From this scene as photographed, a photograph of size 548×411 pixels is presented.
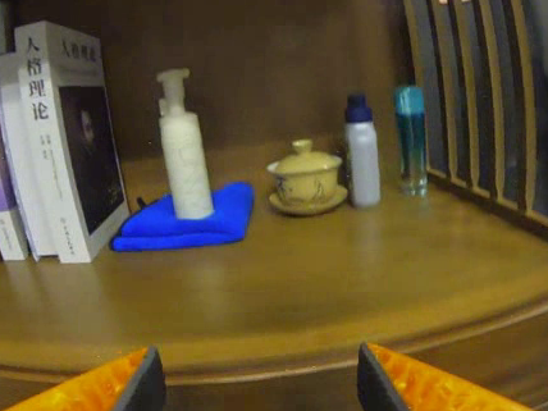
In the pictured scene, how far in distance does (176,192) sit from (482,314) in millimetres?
324

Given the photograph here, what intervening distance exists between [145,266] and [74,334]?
11.3 centimetres

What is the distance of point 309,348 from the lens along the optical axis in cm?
22.4

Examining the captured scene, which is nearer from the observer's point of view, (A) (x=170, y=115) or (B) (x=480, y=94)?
(B) (x=480, y=94)

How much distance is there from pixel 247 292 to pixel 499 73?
0.30 metres

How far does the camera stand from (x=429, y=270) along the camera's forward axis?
29.1cm

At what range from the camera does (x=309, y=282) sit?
30.4cm

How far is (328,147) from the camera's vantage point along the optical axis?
53.9 centimetres

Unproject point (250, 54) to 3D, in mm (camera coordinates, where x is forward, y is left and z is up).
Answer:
(489, 28, 214)

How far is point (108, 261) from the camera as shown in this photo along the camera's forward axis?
371mm

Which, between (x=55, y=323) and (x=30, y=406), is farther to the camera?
(x=55, y=323)

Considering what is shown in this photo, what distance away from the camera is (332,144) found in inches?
21.17

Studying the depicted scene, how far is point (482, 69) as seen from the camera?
33.4 centimetres

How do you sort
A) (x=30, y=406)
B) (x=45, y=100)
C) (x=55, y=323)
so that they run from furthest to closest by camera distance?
(x=45, y=100), (x=55, y=323), (x=30, y=406)

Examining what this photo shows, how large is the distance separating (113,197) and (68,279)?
15.5 cm

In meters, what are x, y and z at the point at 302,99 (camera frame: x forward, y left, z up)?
(0.514, -0.037, 0.154)

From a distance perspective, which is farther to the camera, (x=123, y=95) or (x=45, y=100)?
(x=123, y=95)

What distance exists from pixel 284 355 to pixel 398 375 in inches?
4.17

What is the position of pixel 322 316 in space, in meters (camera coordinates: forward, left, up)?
(0.255, -0.031, -0.081)

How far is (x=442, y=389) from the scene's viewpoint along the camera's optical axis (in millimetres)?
109

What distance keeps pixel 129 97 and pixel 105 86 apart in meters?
0.04

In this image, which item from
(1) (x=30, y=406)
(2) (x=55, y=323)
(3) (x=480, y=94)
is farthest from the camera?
(3) (x=480, y=94)

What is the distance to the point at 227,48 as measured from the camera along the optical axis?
0.48 m
